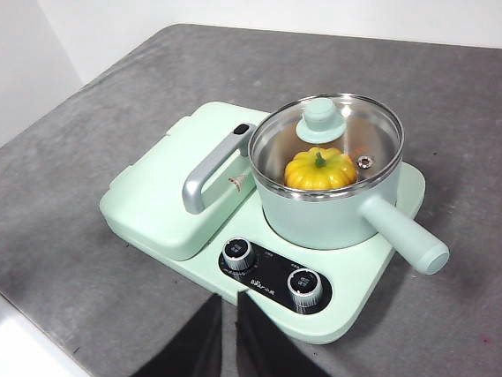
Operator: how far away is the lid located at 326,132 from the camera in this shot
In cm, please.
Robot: 39.6 centimetres.
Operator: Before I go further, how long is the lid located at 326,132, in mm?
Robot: 154 millimetres.
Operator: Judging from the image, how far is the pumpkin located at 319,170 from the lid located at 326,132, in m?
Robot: 0.056 metres.
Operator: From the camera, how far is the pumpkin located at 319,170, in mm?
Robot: 441 millimetres.
